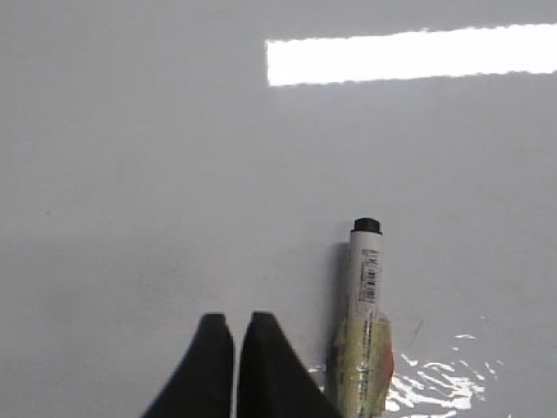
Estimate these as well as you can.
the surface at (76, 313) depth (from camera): 12.4 inches.
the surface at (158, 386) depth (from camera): 12.4 inches.
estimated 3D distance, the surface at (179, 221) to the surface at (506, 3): 8.9 inches.
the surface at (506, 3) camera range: 14.6 inches.
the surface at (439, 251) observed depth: 13.4 inches.
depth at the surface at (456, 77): 14.1 inches.
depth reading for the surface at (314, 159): 13.5 inches.
